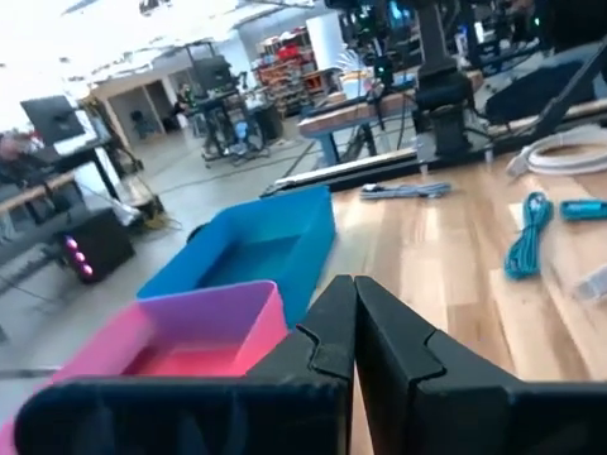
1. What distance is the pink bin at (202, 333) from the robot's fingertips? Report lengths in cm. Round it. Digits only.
36
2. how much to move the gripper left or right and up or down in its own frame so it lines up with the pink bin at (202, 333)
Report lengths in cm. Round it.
left: 13, down: 19
